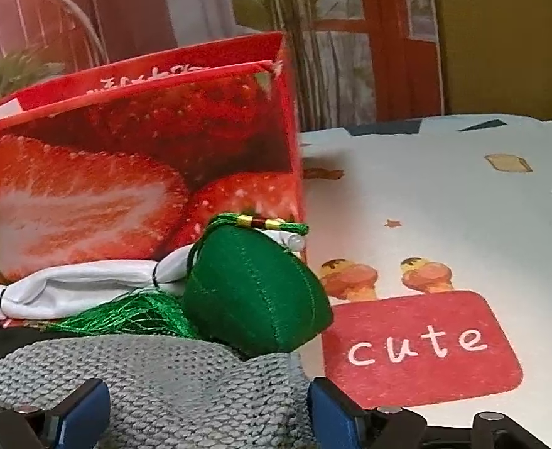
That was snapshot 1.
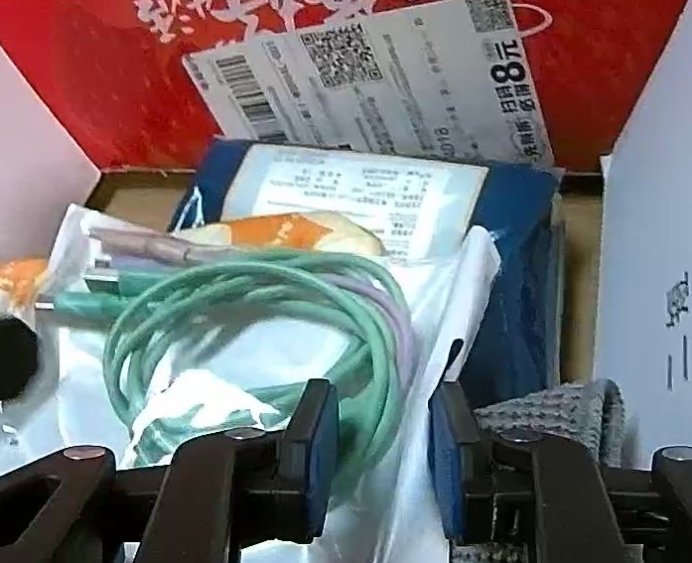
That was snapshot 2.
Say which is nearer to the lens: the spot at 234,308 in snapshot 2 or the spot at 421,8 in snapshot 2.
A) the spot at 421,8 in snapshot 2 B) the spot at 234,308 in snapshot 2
B) the spot at 234,308 in snapshot 2
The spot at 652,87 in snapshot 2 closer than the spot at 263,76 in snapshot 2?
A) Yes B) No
A) Yes
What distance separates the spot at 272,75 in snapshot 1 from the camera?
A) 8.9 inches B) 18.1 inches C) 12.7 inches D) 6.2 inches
A) 8.9 inches
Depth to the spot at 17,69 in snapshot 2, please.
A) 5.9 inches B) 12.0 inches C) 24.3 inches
B) 12.0 inches
